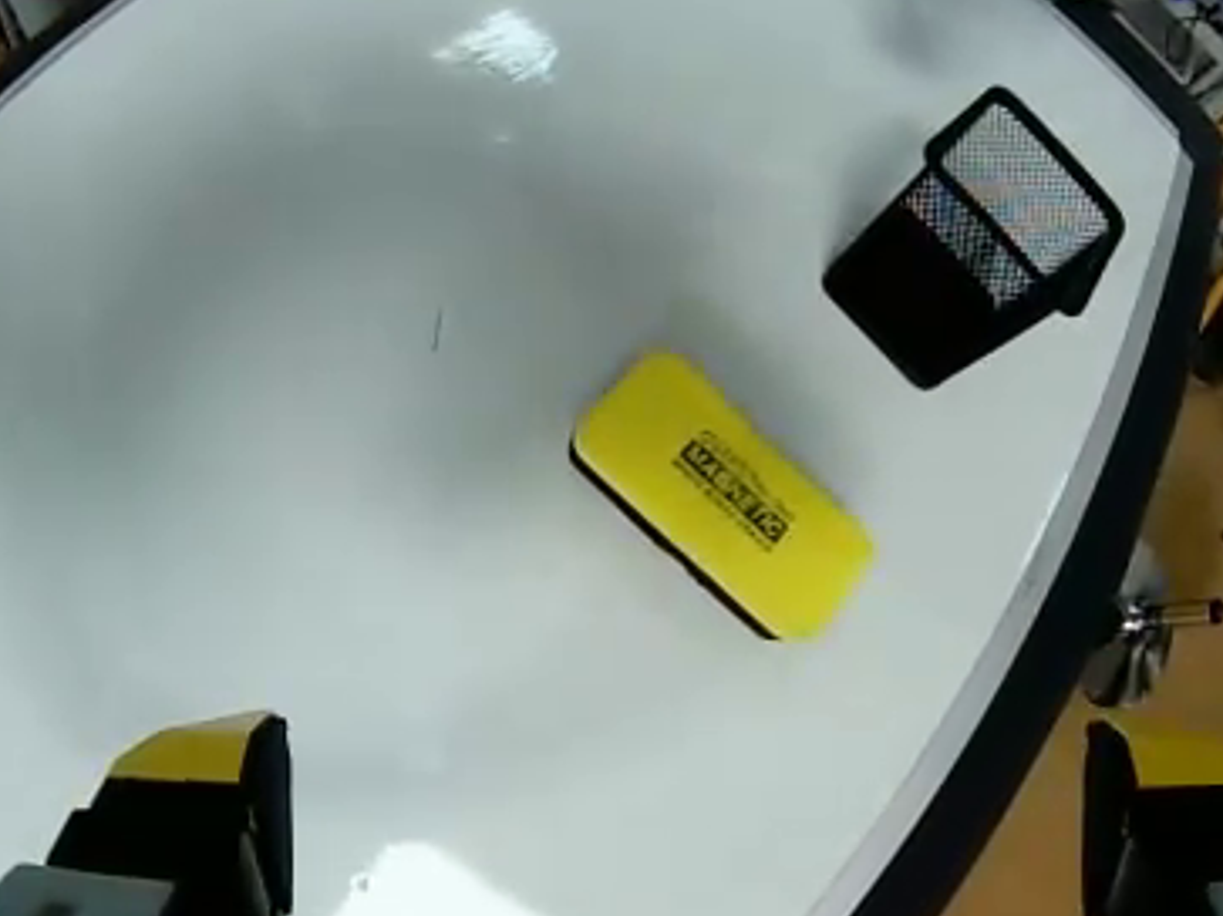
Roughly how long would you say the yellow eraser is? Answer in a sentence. The maximum extent of the yellow eraser is roughly 111 mm.
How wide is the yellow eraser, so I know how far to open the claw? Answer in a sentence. Edge to edge, the yellow eraser spans 51 mm.
